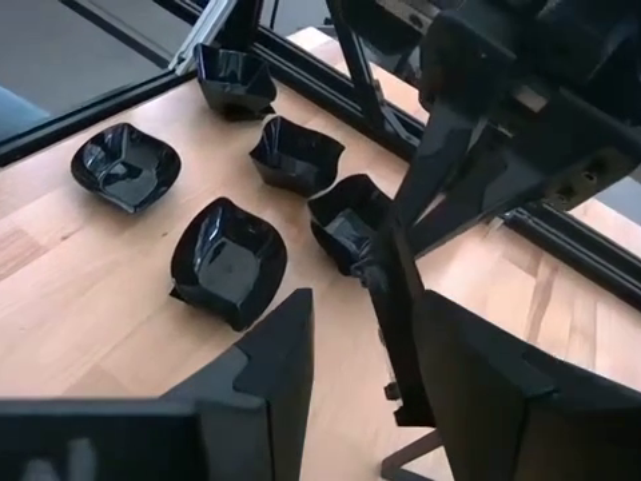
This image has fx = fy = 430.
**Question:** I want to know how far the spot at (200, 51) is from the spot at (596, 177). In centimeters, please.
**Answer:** 56.8 centimeters

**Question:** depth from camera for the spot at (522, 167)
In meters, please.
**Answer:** 0.140 meters

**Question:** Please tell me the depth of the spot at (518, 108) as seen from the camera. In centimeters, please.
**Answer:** 16.0 centimeters

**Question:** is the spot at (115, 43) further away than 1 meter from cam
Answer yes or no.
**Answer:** yes

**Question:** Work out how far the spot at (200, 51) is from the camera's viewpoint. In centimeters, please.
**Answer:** 58.9 centimeters

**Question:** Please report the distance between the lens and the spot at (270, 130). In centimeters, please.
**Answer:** 55.2 centimeters

